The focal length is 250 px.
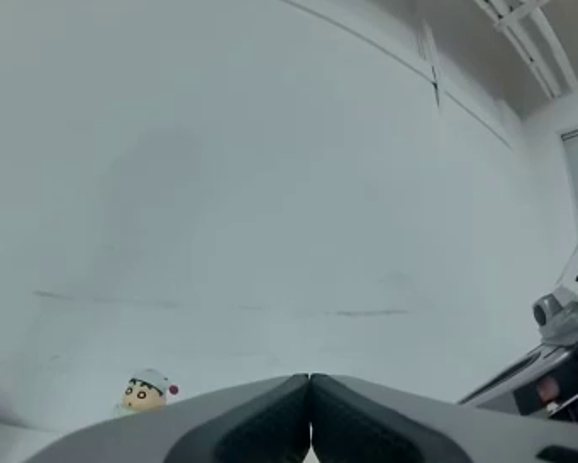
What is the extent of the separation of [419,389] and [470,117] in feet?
4.619

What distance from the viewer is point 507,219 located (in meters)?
1.159

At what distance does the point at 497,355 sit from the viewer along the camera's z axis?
0.935m

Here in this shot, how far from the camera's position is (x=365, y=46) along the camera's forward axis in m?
0.935

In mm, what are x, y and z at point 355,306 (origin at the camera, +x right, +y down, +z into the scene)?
(185, 210, 684)

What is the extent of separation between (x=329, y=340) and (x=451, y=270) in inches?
23.58

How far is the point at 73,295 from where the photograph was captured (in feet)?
1.460

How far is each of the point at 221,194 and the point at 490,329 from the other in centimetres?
126.7

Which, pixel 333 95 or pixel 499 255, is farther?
pixel 499 255

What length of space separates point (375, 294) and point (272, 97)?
655mm

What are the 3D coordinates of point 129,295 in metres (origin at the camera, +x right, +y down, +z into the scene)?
(-0.340, 0.131, 0.489)

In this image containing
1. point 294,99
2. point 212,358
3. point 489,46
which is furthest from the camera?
point 489,46

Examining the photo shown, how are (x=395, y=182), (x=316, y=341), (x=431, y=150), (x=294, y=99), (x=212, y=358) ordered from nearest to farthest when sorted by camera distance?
1. (x=212, y=358)
2. (x=316, y=341)
3. (x=294, y=99)
4. (x=395, y=182)
5. (x=431, y=150)

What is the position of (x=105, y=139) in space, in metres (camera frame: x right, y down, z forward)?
(-0.429, -0.219, 0.525)

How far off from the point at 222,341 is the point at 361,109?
0.847m

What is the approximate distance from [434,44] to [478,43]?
2.913 ft

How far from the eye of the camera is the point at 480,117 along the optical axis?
125.5cm

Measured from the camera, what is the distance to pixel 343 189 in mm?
743

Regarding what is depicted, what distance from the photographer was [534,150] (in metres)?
1.560

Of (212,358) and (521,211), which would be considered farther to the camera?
(521,211)

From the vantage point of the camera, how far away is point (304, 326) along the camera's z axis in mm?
617

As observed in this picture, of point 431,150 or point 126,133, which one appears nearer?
point 126,133

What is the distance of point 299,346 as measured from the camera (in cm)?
60.1
